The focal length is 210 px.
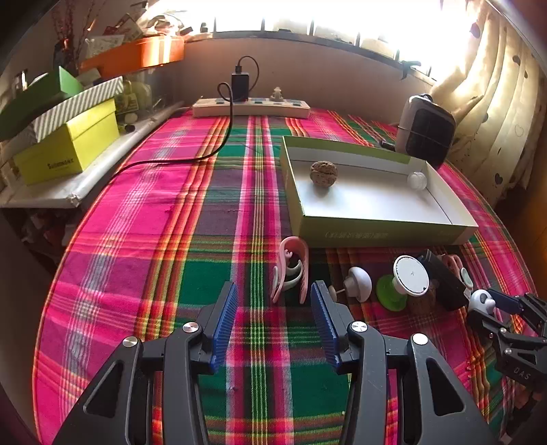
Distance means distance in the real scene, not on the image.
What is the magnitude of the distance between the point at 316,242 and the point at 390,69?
2.122 feet

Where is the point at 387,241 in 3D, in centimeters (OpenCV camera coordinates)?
(10.2, 0.7, 17.1)

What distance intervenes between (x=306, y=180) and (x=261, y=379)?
20.0 cm

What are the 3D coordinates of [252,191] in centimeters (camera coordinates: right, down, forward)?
(-2.2, -4.3, 21.5)

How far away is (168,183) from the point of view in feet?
0.706

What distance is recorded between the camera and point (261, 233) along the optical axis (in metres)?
0.178

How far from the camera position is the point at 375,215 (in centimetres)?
20.7

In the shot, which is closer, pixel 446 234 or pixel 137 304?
pixel 137 304

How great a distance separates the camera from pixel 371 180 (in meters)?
0.252

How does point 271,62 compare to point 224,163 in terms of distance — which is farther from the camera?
point 271,62

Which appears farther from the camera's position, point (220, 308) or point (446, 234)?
point (446, 234)

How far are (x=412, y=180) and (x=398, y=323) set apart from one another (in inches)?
8.41

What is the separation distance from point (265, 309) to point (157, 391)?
95mm

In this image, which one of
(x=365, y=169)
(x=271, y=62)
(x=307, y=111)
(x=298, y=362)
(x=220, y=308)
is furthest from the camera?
(x=271, y=62)

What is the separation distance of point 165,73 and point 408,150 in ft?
1.975

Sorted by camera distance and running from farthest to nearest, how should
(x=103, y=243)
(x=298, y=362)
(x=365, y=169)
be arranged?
(x=365, y=169) > (x=103, y=243) > (x=298, y=362)

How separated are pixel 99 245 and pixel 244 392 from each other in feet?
0.582

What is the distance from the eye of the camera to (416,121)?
26.5 cm

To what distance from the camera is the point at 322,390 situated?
0.100 meters

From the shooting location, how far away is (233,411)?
0.288 feet

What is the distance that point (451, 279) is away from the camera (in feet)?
0.404

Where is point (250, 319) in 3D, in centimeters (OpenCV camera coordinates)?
(-1.5, 5.6, 12.9)

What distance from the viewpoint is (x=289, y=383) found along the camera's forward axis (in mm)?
103
